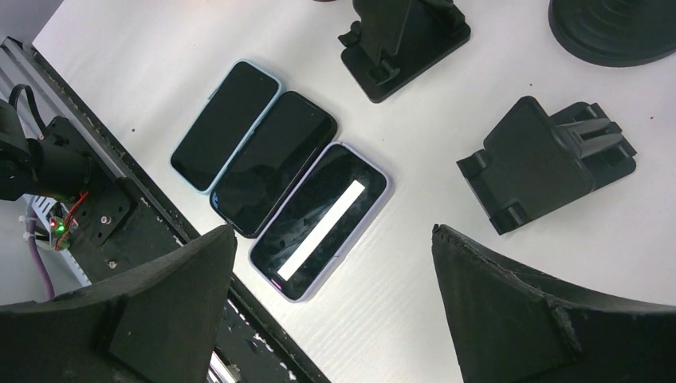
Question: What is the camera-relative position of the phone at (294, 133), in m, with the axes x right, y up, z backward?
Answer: (-0.043, 0.060, -0.353)

